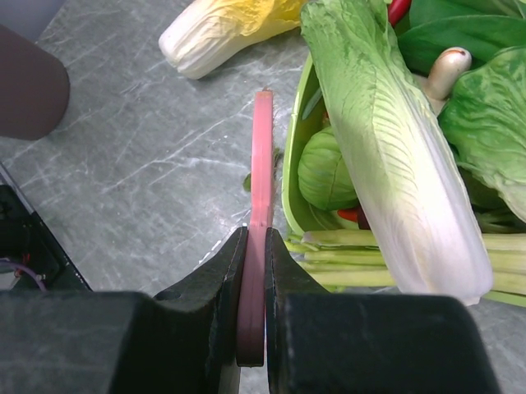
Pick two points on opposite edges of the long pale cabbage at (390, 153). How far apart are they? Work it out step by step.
Real size: about 7.5 cm
Edges: (349, 169), (441, 134)
Size in the image = sqrt((441 - 349)^2 + (169 - 134)^2) = 98 px
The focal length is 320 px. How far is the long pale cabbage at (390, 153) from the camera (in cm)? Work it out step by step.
Depth = focal length * real size / size in the image = 320 * 7.5 / 98 = 24.5 cm
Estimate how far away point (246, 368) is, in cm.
10.1
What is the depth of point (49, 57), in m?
0.52
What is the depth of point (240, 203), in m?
0.45
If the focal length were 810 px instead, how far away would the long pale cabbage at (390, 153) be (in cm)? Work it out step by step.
Depth = focal length * real size / size in the image = 810 * 7.5 / 98 = 62.0 cm
